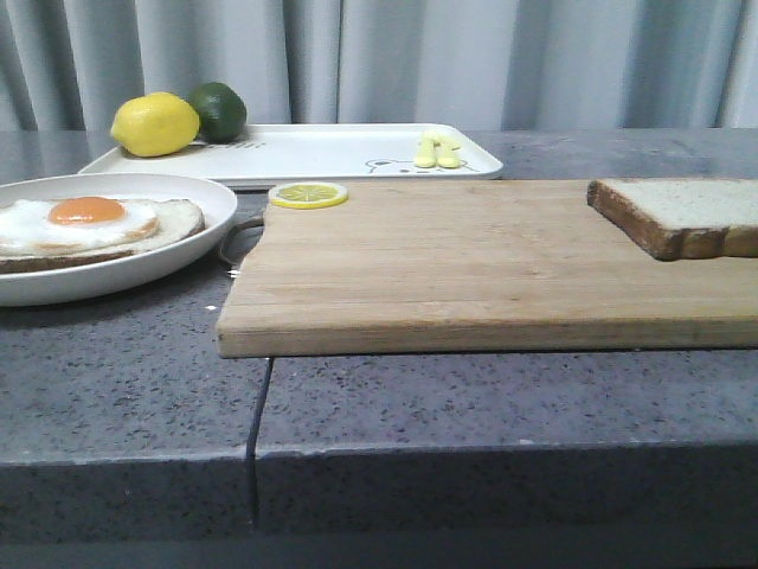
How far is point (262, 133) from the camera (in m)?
0.728
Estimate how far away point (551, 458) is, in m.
0.211
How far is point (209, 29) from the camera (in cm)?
81.4
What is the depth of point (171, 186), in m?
0.438
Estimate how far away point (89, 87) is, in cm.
77.2
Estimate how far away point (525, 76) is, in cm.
82.3
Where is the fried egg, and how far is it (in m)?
(62, 223), 0.339 m
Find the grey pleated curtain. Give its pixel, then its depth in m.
(66, 65), 0.852 m
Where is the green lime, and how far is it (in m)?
(222, 113), 0.650 m
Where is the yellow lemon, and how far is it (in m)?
(148, 125), 0.583 m
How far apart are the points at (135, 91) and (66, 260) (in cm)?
61.5
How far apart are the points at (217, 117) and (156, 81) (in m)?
0.172
